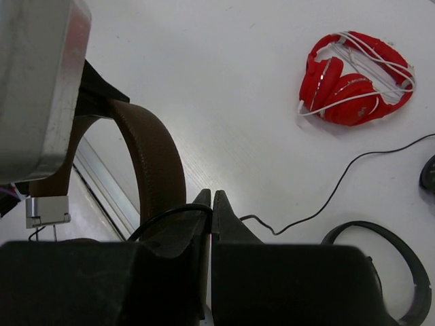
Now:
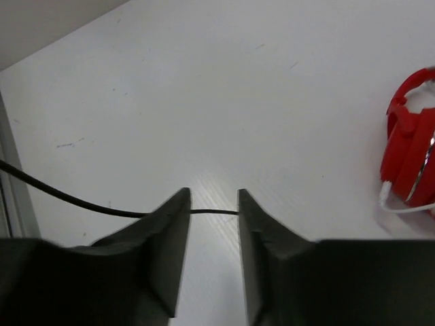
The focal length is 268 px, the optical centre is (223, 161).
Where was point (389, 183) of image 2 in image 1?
[303, 101]
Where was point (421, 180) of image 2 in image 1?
[316, 97]
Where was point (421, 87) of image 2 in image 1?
[328, 46]
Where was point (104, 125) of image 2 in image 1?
[116, 65]
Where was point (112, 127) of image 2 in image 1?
[123, 67]
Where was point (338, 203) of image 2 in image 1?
[277, 114]
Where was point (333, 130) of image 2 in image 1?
[276, 72]
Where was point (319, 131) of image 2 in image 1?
[268, 72]
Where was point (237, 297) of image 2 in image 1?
[222, 164]
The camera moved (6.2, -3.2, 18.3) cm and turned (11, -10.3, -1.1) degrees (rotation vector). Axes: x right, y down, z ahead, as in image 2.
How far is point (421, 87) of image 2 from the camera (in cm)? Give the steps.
Match in image 1: (328, 46)
Lens distortion: small
With the camera's turn undone = (328, 46) rotated by (-11, 10.3, 1.1) degrees = (381, 98)
Parallax in x = 381 - 421 = -40 px
Pixels from centre = 381 - 223 = 158 px
Depth = (focal length * move right - pixels from centre * move ahead) / parallax = (268 * 6.2 - 158 * 18.3) / (-40) = (1661.6 - 2891.4) / (-40) = -1229.8 / (-40) = 30.7 cm
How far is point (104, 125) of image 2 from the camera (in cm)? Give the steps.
Match in image 1: (116, 65)
Lens distortion: small
With the camera's turn undone = (116, 65) rotated by (-11, 10.3, 1.1) degrees = (174, 122)
Parallax in x = 174 - 104 = 70 px
Pixels from centre = 174 - 223 = -49 px
Depth = (focal length * move right - pixels from centre * move ahead) / parallax = (268 * 6.2 - (-49) * 18.3) / 70 = (1661.6 - (-896.7)) / 70 = 2558.3 / 70 = 36.5 cm
